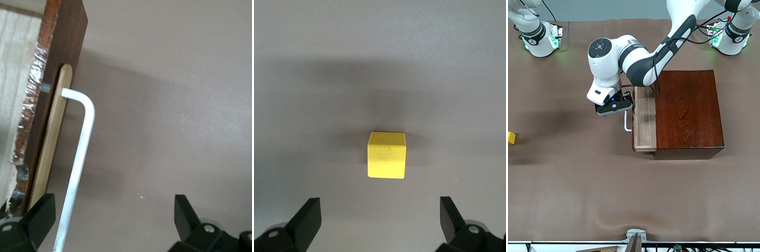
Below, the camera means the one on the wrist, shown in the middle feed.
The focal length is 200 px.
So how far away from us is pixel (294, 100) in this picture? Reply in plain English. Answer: In camera coordinates, pixel (294, 100) has a depth of 294 millimetres.
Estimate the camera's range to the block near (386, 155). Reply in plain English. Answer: The depth of the block near (386, 155) is 260 millimetres.
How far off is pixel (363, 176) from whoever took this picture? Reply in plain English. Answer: Measured from the camera, pixel (363, 176) is 327 millimetres away.
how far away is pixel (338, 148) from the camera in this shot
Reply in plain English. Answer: Pixel (338, 148) lies at roughly 315 millimetres from the camera.
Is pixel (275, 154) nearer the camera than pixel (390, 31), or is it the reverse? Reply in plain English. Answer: Weighing pixel (275, 154) against pixel (390, 31) for camera distance, the nearer is pixel (390, 31).
